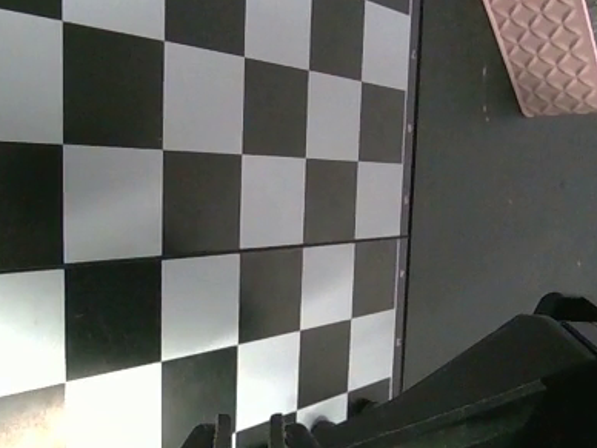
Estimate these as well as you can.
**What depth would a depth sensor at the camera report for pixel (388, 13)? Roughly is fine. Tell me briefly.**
Close to 25 cm.

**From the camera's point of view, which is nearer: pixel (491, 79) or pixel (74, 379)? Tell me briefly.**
Pixel (74, 379) sits closer.

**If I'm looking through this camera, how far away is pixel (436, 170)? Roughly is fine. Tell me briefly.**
32 cm or so.

